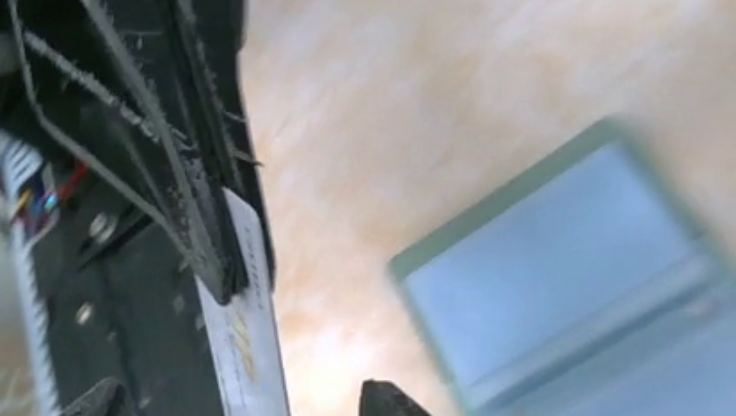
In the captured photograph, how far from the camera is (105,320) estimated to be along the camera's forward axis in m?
0.400

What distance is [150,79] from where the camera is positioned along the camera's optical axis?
0.146m

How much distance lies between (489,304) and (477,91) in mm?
100

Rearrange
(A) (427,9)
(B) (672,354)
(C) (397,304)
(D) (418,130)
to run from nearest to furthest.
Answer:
(B) (672,354)
(C) (397,304)
(D) (418,130)
(A) (427,9)

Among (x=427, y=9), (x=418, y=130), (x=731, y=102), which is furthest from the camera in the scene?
(x=427, y=9)

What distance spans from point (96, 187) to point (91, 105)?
0.273 meters

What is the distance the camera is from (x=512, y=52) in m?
0.346

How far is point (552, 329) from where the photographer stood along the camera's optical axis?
0.281 metres

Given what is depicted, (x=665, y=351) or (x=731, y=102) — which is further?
(x=731, y=102)

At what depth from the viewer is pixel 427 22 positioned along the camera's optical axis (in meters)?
0.376

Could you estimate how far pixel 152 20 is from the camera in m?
0.147

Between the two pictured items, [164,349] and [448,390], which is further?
[164,349]

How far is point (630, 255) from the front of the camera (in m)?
0.280

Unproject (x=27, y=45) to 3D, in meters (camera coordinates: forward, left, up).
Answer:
(0.176, 0.080, 0.038)

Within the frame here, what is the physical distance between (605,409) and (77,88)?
19.4 centimetres

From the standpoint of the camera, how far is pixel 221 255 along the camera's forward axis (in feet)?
0.498

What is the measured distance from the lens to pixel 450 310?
0.304 metres

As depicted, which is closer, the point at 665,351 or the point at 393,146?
the point at 665,351

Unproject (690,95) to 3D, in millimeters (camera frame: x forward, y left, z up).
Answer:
(299, -115, 40)

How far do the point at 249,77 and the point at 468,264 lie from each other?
0.184 metres

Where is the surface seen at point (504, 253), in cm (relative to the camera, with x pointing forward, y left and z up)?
(30.1, -5.1, -1.8)

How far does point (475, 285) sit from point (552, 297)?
0.098 ft
